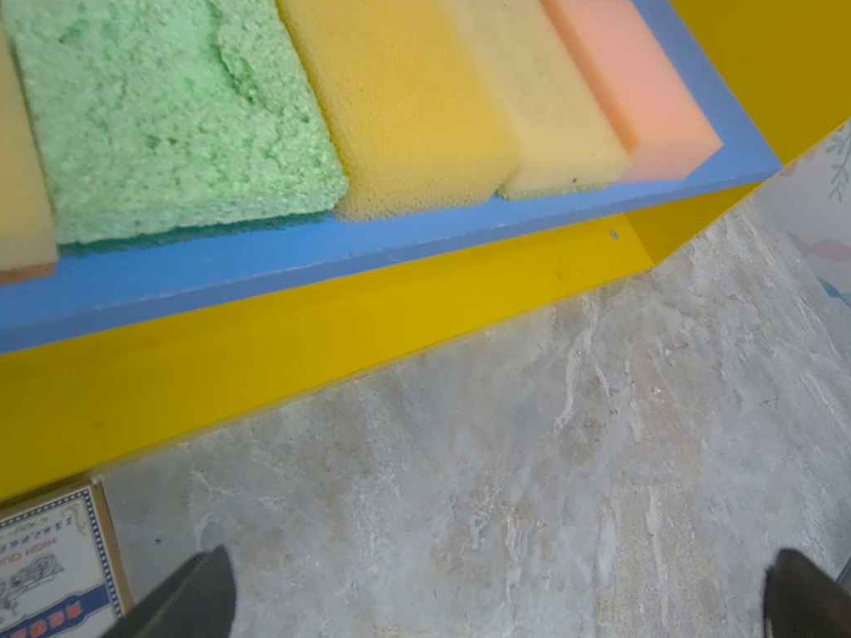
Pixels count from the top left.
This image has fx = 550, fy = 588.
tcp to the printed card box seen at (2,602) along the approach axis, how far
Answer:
About 6.0 centimeters along the axis.
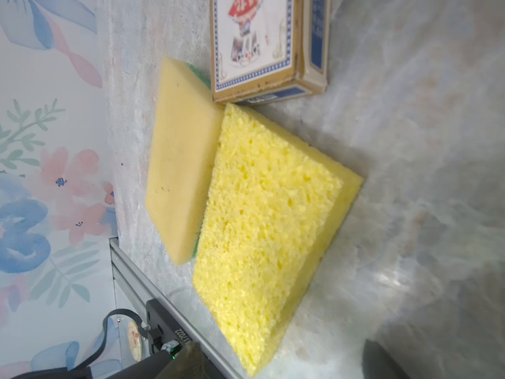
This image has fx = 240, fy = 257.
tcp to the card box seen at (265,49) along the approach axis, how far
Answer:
About 5.2 centimeters along the axis.
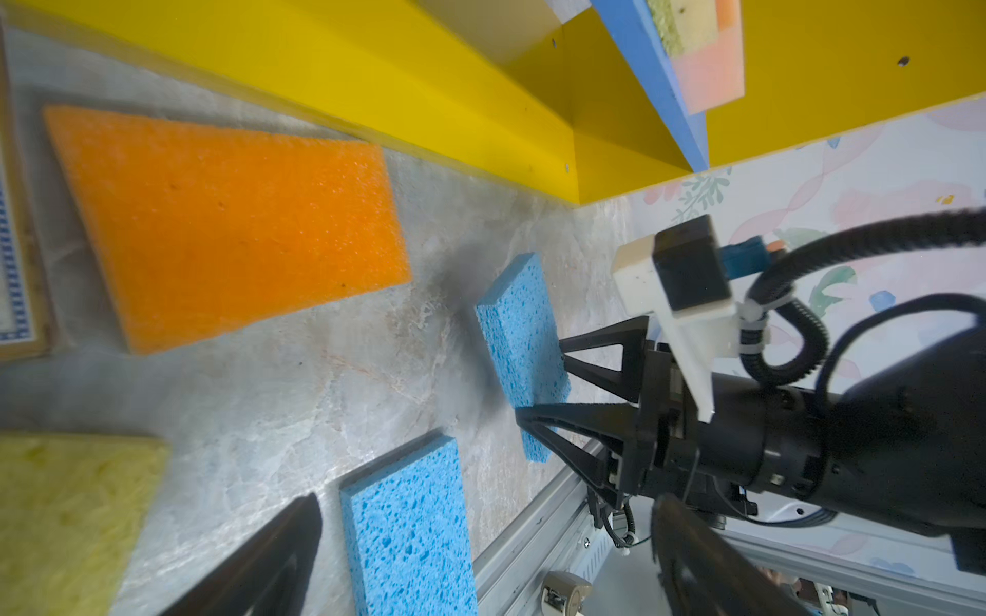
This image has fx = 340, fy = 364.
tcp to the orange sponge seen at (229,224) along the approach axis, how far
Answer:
About 6.7 centimeters along the axis.
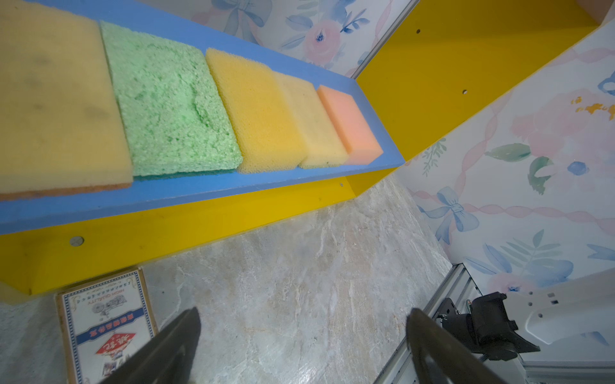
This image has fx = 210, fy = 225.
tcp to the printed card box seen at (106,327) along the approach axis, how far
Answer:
About 6.0 centimeters along the axis.
